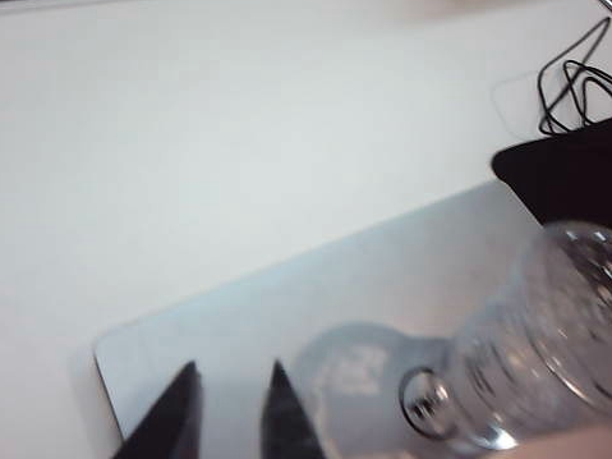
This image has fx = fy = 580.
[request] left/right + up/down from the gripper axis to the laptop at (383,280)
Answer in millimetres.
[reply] 67 mm right and 175 mm down
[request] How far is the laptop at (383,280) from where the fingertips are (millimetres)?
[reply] 293 mm
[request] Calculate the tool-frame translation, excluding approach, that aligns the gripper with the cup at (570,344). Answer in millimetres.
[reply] 121 mm right and 104 mm down
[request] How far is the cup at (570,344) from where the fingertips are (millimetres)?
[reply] 192 mm
